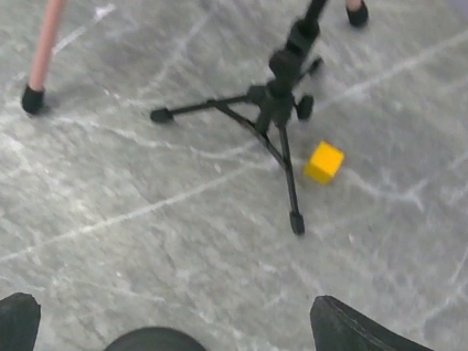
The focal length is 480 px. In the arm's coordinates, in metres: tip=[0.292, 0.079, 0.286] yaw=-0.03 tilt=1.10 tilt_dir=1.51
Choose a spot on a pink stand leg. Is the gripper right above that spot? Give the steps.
Pink stand leg: pixel (33, 98)
Where the gripper would land: (168, 335)
Offset right in the image ≈ -0.126 m
Offset up in the image ≈ 0.213 m
Image right, in the arm's axes = (cos(yaw), sin(yaw)) = (cos(-0.03), sin(-0.03)) = (1.000, -0.030)
Image up, in the arm's axes = (-sin(yaw), cos(yaw)) = (0.030, 1.000)
Move = offset right * image right + offset up * image up = -0.126 * (1.000, -0.030) + 0.213 * (0.030, 1.000) = (-0.120, 0.217) m
Goal = tip + move = (0.292, 0.079) + (-0.120, 0.217) = (0.172, 0.296) m
Length of the move = sqrt((-0.120)^2 + 0.217^2) = 0.248 m
Lined up (within 0.02 m)? 0.248 >= 0.02, so no
